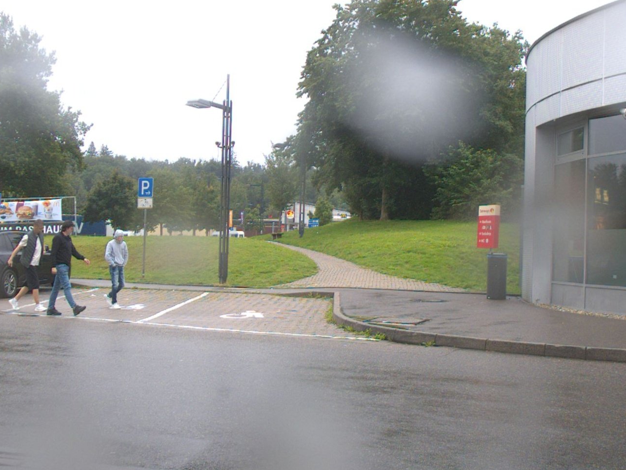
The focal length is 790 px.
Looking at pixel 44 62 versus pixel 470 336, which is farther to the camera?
pixel 44 62

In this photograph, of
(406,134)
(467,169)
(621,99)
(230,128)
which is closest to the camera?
(621,99)

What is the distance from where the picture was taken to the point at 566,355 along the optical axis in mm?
10246

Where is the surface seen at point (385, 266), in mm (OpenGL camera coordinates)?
(2402, -998, -26256)

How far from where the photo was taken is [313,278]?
2353cm

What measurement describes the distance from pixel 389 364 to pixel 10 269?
13118mm

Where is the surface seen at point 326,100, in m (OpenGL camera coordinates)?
(0.74, 6.94, -42.63)

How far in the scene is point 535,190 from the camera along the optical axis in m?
17.0

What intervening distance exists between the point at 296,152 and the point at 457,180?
1003 cm

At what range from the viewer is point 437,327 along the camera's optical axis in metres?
12.0

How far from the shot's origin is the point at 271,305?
57.2 ft

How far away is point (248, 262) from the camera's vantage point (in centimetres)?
2622

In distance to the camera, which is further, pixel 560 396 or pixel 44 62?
pixel 44 62

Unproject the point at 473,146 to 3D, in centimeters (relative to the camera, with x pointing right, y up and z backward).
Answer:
(931, 491, -4603)

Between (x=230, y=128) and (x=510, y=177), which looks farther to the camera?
(x=510, y=177)

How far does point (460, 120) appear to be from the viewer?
151 feet

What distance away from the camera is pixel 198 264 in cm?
2705

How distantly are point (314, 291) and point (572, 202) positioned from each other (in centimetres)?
623

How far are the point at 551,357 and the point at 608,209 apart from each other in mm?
12466

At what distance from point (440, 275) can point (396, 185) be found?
2134 cm

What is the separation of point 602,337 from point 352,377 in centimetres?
427

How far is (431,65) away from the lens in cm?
4134

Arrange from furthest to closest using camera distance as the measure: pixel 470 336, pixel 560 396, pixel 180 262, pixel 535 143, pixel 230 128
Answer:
pixel 180 262 → pixel 230 128 → pixel 535 143 → pixel 470 336 → pixel 560 396
